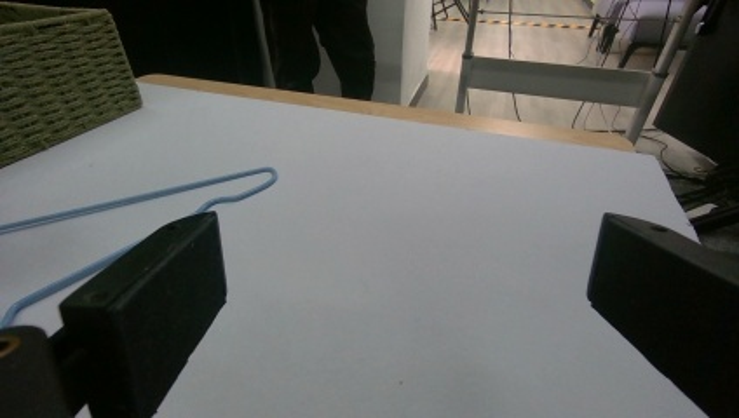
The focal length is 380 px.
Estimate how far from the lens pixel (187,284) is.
75 mm
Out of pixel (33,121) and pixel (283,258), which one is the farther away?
pixel (33,121)
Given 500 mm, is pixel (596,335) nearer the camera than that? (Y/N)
Y
